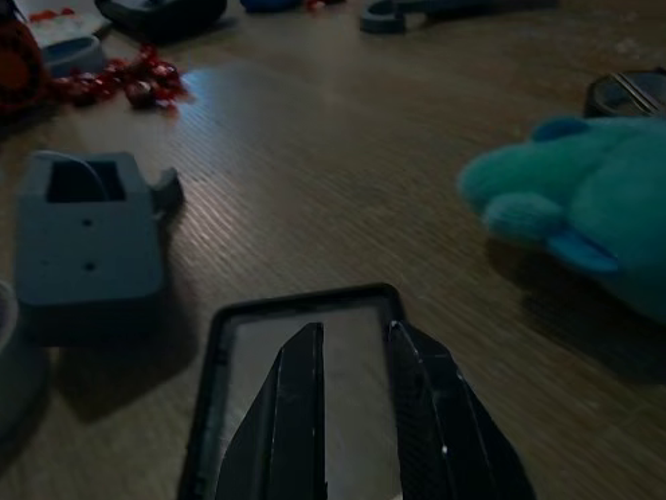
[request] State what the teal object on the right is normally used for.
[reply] Playing with or cuddling
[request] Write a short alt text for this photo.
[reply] A dim view past dark gripper fingers shows a black-rimmed tray, a grey block-like object and a teal soft toy on a table.
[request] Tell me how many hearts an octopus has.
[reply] An octopus has three hearts.
[request] By how much does the camera's distance to the point at column 582, row 90 exceed its distance to the point at column 47, row 203, in m? Return JSON.
[reply] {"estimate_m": 0.103}
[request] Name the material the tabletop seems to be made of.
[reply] Wood or wood-look laminate
